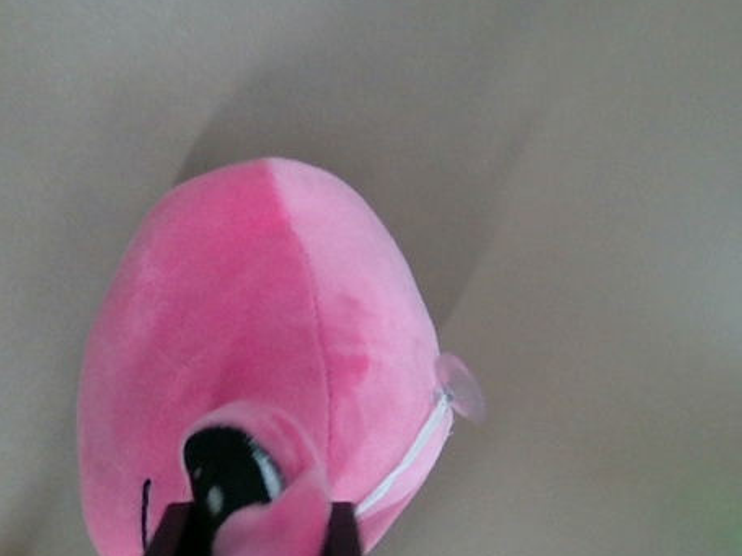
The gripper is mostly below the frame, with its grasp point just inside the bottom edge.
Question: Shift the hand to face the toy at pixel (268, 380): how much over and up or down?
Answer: 0.1 cm to the right, 3.7 cm up

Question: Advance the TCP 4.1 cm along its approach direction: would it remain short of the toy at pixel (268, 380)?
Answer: No

